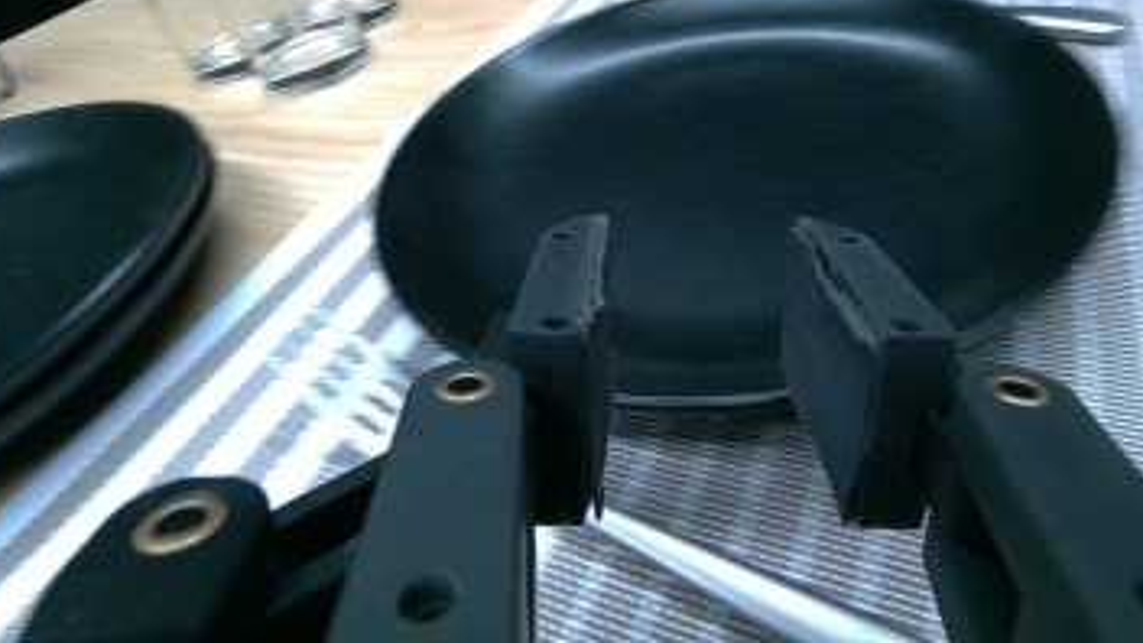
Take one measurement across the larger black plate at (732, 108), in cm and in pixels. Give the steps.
True span ≈ 19.3 cm
Edges: (393, 285), (1098, 93)
Apparent span = √((1098 - 393)² + (285 - 93)²) = 731 px
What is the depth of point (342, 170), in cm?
28.7
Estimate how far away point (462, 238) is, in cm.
21.4
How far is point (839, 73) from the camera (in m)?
0.253
